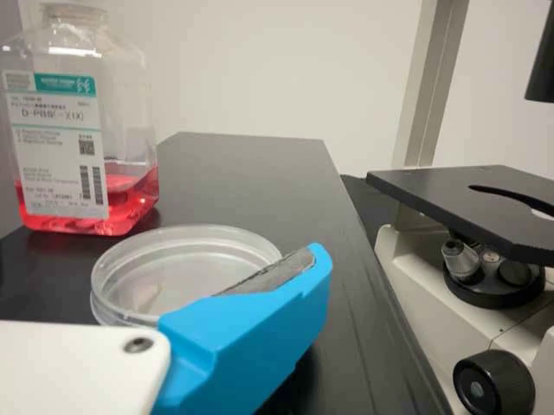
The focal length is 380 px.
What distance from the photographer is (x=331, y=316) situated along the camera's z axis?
0.192 metres

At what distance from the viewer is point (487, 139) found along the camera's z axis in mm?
1034

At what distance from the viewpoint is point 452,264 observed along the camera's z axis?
308 millimetres

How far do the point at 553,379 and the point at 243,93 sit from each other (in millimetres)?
963

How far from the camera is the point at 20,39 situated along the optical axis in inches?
8.93

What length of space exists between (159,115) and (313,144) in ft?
2.124

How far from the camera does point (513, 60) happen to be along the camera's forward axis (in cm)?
96.4

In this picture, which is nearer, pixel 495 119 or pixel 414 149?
pixel 414 149

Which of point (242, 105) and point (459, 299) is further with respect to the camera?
point (242, 105)

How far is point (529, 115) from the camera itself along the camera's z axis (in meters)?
0.998

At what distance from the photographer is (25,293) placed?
7.78 inches

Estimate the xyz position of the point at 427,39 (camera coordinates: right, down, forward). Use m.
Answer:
(0.149, -0.167, 0.379)

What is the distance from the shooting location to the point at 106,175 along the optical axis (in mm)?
249

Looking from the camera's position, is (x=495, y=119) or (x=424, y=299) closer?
(x=424, y=299)

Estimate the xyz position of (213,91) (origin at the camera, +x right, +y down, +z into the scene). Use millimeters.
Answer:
(-181, -326, 1063)

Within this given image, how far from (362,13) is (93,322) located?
102.4cm

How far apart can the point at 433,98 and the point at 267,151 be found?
23.6cm

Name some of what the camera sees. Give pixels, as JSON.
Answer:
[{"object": "clear lid", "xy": [182, 259]}]
